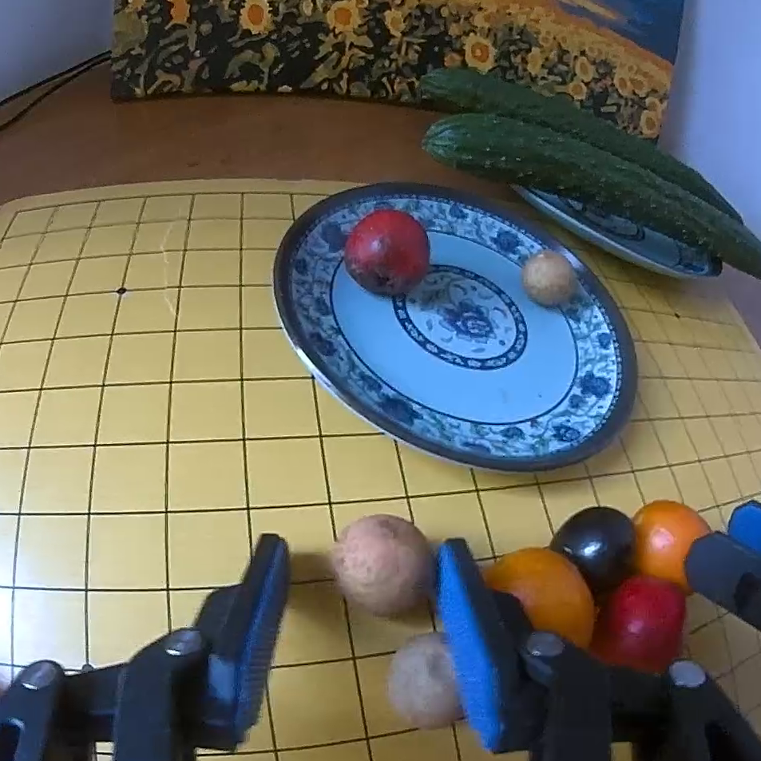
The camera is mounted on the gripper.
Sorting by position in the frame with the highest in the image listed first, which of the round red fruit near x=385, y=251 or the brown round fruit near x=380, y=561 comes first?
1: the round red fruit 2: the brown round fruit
1

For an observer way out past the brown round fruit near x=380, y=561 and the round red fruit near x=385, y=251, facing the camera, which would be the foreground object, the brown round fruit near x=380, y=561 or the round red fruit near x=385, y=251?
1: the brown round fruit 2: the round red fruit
2

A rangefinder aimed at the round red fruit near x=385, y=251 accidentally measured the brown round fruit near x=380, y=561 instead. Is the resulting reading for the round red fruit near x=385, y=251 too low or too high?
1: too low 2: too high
1

